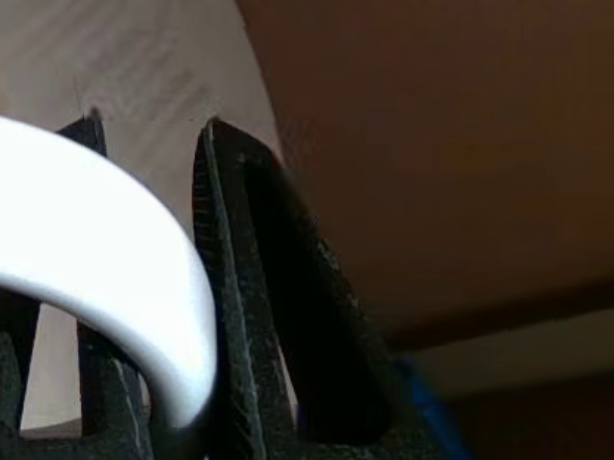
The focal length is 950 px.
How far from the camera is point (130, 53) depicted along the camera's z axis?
38.3cm

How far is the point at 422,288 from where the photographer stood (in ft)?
2.25

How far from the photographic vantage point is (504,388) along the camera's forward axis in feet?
2.25

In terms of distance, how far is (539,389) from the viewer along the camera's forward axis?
665 mm

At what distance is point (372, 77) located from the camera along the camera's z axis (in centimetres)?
57.2

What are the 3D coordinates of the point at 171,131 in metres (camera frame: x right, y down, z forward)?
(-0.055, -0.039, 0.379)

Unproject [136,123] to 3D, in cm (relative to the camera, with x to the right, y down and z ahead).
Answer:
(-6.7, -4.2, 36.8)

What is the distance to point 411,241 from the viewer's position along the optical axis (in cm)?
66.0

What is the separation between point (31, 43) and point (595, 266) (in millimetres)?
398

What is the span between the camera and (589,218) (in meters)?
0.60

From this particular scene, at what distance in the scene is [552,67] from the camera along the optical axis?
0.53m

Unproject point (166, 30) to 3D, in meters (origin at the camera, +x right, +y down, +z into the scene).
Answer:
(-0.061, -0.086, 0.406)

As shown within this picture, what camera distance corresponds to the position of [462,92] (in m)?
0.56
